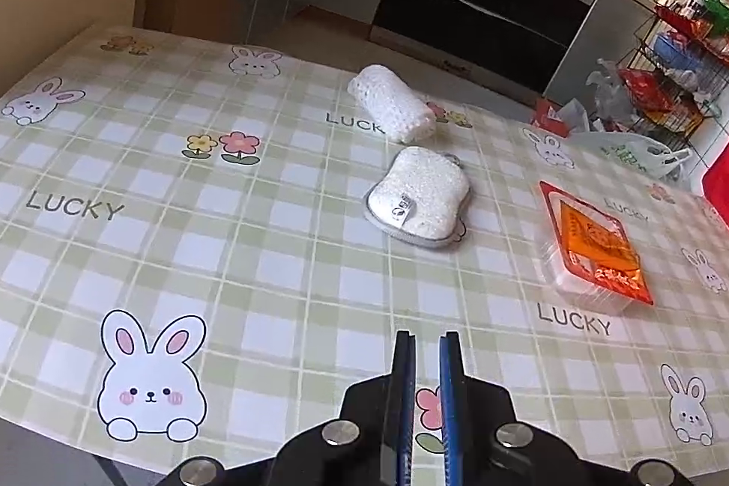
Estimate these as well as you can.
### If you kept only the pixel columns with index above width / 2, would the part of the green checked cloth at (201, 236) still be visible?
No

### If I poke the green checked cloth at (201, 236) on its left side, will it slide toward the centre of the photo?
Yes

